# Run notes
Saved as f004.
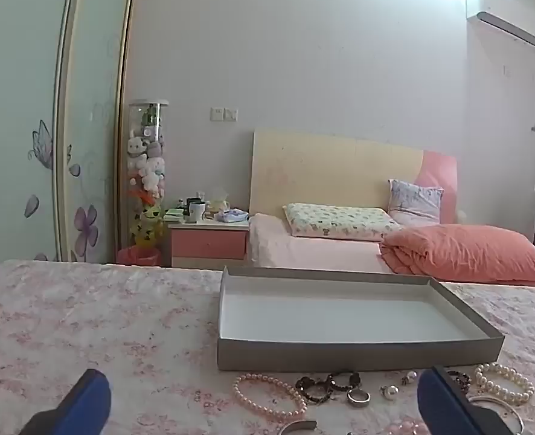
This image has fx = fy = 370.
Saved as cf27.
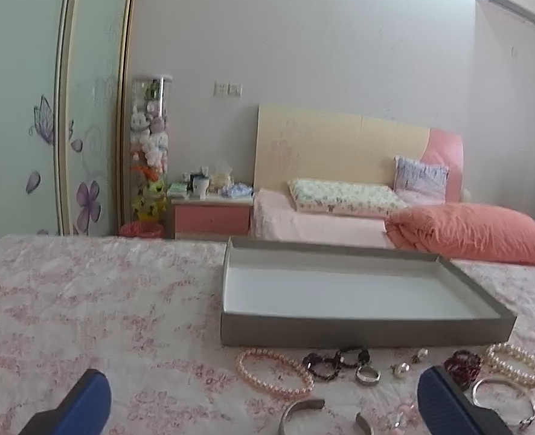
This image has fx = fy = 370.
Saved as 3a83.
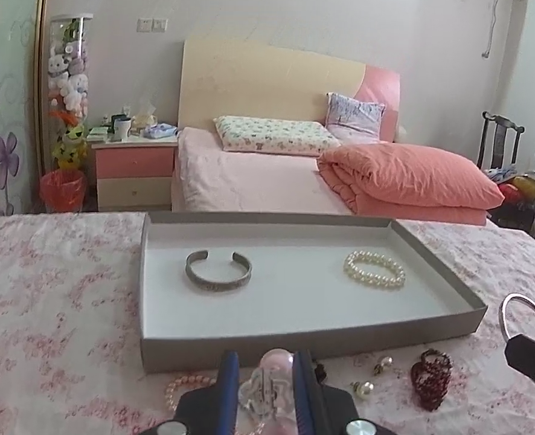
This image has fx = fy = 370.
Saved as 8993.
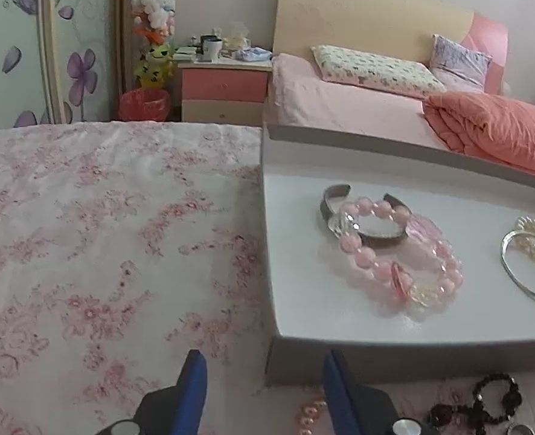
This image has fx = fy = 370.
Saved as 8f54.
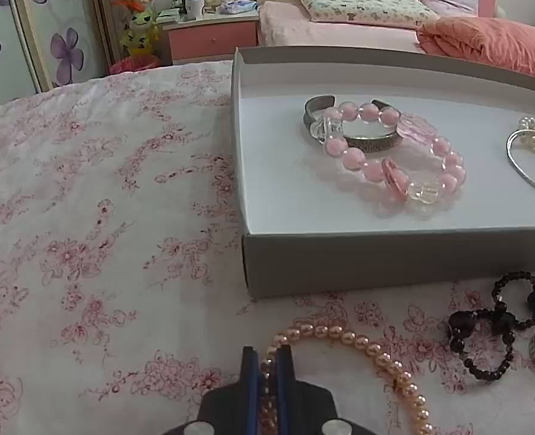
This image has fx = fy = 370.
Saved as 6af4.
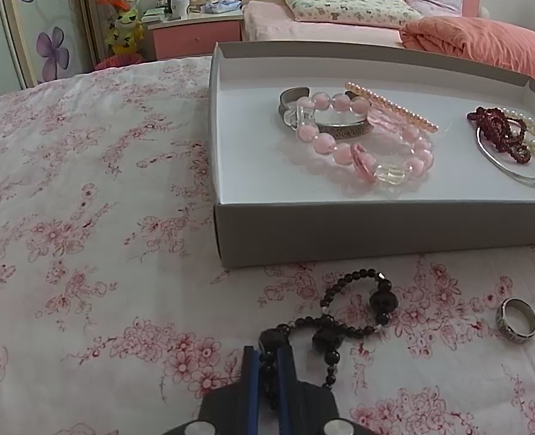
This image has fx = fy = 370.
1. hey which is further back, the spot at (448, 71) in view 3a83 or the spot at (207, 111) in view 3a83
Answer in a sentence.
Comparing how far the spot at (448, 71) in view 3a83 and the spot at (207, 111) in view 3a83 are from the camera, the farther is the spot at (448, 71) in view 3a83.
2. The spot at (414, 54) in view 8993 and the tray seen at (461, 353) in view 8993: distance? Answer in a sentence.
The distance from the spot at (414, 54) in view 8993 to the tray seen at (461, 353) in view 8993 is 225 cm.
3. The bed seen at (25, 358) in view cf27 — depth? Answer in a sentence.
The distance from the camera to the bed seen at (25, 358) in view cf27 is 26 cm.
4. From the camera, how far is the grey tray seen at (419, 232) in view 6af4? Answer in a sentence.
The distance between the lens and the grey tray seen at (419, 232) in view 6af4 is 15 cm.
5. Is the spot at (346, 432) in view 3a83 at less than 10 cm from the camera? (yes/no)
Yes
